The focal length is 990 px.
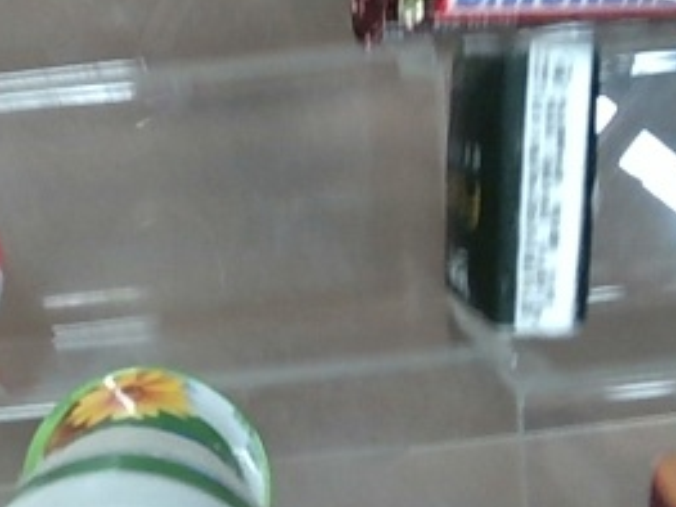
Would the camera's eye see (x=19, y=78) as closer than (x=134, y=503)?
No

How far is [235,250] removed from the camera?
0.392 metres

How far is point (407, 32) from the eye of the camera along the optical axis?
0.352 meters

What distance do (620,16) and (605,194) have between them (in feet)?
0.255

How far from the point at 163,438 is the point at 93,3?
25.4 cm

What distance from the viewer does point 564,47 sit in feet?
0.839

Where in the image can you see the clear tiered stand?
[204, 292]

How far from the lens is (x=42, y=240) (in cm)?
37.9

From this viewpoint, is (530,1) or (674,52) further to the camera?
(674,52)

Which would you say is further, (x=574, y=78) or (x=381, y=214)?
(x=381, y=214)

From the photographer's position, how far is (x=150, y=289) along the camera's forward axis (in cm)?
38.9

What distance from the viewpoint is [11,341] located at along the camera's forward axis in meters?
0.383

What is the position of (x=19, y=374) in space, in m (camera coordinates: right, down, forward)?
(-0.128, 0.049, 0.385)

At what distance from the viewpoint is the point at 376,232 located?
0.400 meters

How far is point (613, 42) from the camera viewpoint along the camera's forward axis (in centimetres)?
37.1

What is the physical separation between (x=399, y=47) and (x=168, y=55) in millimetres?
90

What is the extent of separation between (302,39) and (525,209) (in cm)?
15.6

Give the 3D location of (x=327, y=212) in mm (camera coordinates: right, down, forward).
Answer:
(-5, -16, 395)
